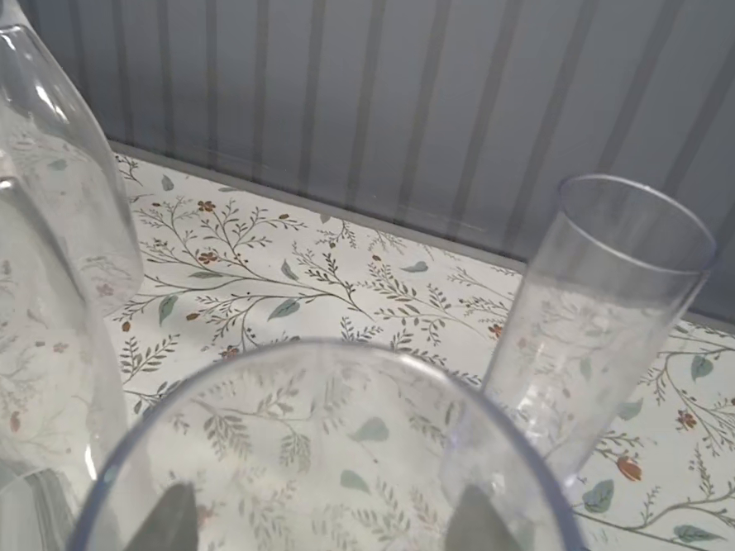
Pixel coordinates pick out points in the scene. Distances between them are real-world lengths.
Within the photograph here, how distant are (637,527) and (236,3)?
1.668 ft

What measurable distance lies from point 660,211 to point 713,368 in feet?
1.227

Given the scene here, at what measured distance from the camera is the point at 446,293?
51.0 centimetres

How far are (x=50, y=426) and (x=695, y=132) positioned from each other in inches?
19.95

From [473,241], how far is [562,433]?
15.66 inches

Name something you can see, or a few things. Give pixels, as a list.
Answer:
- tall glass [592, 315]
- hanging glass [9, 401]

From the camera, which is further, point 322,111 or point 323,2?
point 322,111

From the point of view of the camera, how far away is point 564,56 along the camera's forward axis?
1.520 ft

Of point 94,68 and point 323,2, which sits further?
point 94,68

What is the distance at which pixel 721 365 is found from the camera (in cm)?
49.8

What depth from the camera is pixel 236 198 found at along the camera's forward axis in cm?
56.6

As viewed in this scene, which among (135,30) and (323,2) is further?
(135,30)

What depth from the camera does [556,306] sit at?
182mm

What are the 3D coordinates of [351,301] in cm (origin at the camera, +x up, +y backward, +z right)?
(-1.8, -48.7, -1.6)

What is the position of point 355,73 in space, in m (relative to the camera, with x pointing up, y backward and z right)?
(0.184, -0.519, -0.013)

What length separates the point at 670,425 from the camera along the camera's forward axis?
444mm

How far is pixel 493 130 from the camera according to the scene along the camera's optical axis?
0.519 meters

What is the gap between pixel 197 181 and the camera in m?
0.579
